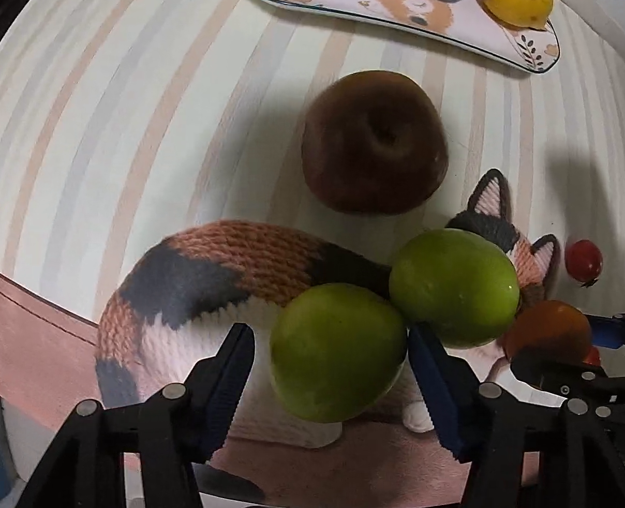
the depth at point (332, 333), in m? Looks like 0.106 metres.
Which is further into the scene, point (151, 340) or point (578, 244)? I'd go with point (578, 244).
Estimate the camera's range to point (367, 62). [m] Point (367, 62) sits about 0.163 metres away.
Is point (243, 304) at a shallower depth than point (503, 191)? yes
Compute the depth of point (170, 272) in camera coordinates. [m] Maybe 0.144 metres.
Roughly how far is point (170, 272) from point (503, 191) in the actual scene, in m? The distance is about 0.198 metres.
what's the real distance point (332, 333) to point (243, 304)
[m] Close to 0.058 metres.
